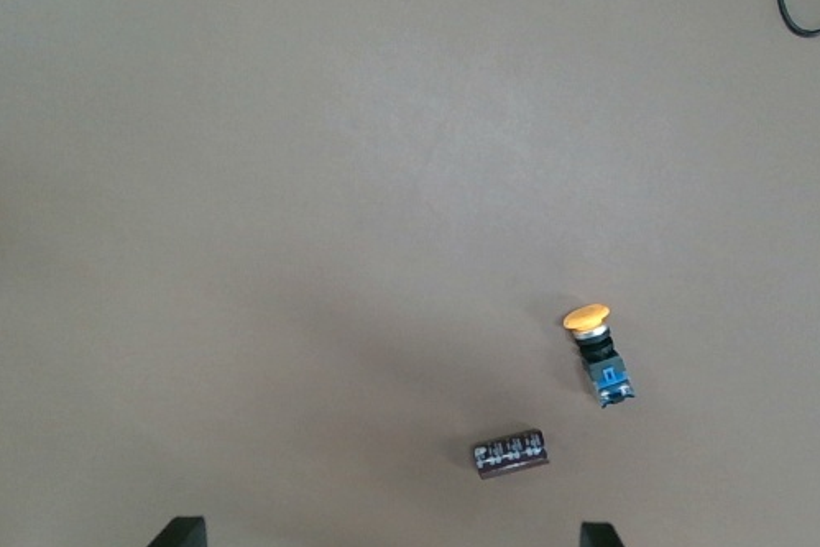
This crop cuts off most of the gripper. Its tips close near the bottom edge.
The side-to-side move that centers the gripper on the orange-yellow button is 5.7 inches right.
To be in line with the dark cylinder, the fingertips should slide 2.9 inches right.
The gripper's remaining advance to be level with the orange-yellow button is 14.0 inches.
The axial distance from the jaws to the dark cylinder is 14.4 inches.
